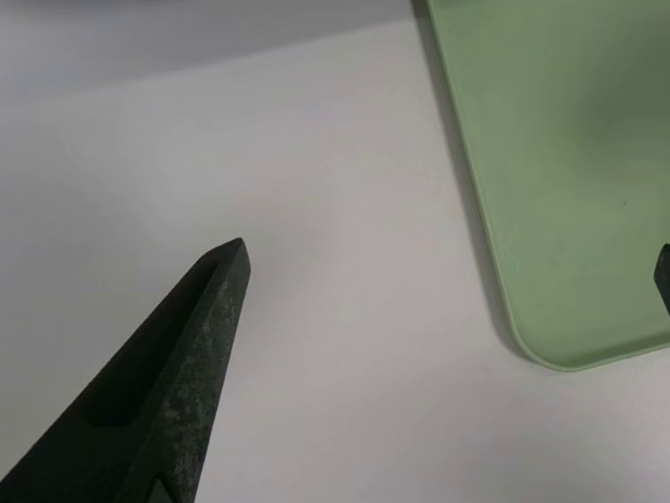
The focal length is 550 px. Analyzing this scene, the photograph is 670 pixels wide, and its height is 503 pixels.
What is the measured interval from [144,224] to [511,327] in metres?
0.217

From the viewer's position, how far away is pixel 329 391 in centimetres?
31.0

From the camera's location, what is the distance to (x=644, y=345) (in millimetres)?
295

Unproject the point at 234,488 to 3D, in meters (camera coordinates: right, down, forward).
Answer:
(-0.055, 0.132, 0.308)

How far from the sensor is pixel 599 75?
31.7cm

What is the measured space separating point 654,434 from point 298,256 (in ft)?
0.755

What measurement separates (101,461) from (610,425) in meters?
0.300

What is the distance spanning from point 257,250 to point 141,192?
75 mm

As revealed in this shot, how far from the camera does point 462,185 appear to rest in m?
0.318

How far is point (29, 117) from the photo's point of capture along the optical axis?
0.344 m

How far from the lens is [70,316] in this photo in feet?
1.073

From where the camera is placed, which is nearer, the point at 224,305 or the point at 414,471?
the point at 224,305

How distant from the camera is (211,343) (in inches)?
3.90

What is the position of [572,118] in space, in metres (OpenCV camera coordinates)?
(0.142, -0.080, 0.315)

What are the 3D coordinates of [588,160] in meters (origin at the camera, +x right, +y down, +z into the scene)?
(0.151, -0.054, 0.311)

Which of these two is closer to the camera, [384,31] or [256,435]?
[256,435]

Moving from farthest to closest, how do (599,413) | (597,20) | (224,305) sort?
(597,20) > (599,413) > (224,305)

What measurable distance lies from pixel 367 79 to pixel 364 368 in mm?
170

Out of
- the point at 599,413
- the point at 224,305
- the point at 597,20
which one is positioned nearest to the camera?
the point at 224,305

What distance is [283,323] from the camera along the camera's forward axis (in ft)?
1.039

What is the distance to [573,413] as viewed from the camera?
0.296 metres

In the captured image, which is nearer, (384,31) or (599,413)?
(599,413)

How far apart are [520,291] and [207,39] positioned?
0.776 feet
